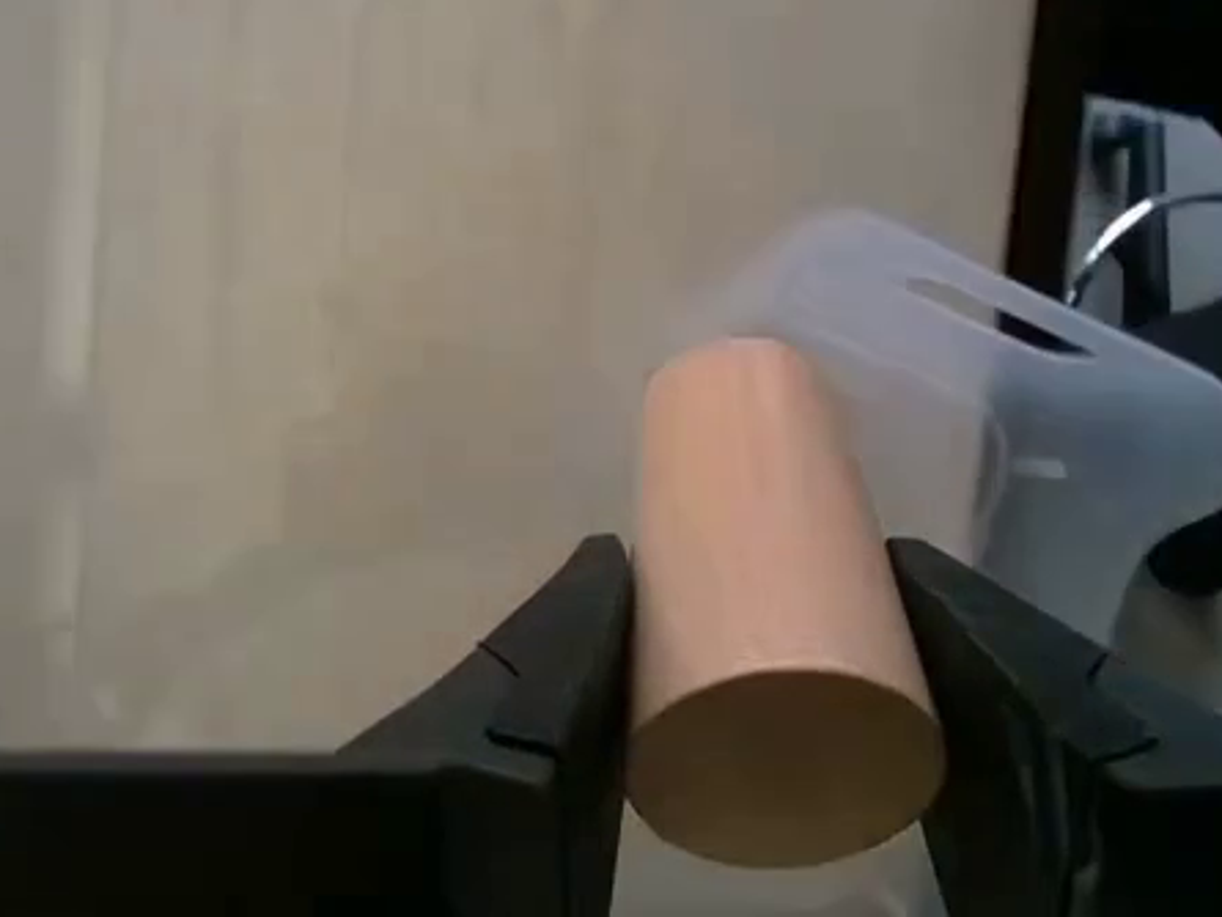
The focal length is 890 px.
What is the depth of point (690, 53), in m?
0.26
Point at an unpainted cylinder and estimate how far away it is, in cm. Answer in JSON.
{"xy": [786, 767], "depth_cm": 7.9}
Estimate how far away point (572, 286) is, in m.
0.26
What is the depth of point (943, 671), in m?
0.08
